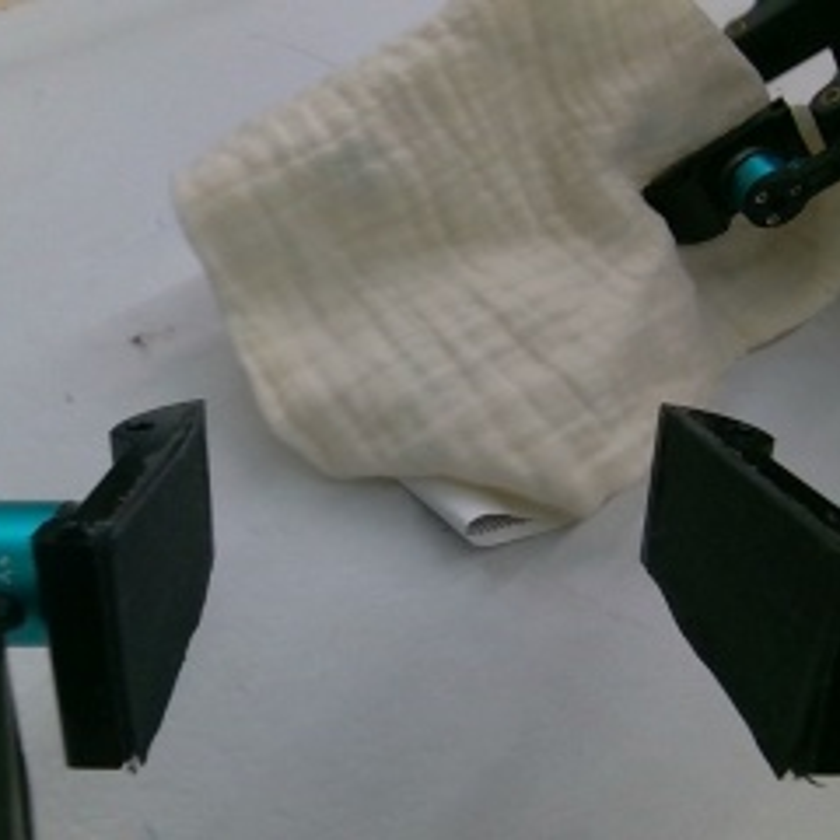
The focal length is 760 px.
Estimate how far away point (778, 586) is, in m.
0.076
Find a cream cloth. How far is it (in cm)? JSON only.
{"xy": [474, 309], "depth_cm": 19.1}
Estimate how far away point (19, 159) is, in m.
0.286
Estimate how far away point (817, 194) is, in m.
0.197
